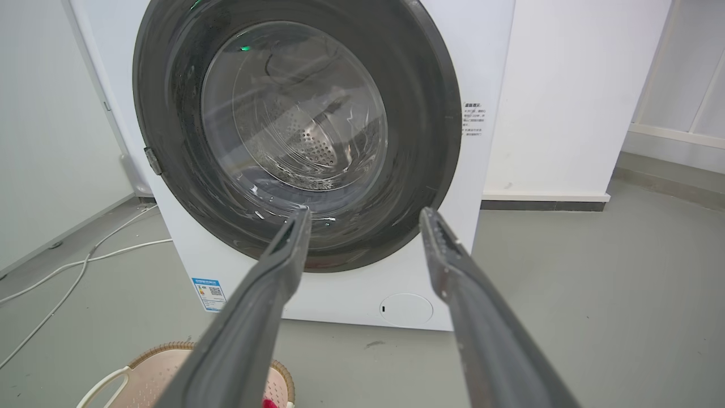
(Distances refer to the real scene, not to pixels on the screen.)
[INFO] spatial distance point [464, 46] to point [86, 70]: 1416 millimeters
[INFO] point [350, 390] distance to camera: 565 millimeters
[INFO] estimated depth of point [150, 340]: 683 millimeters
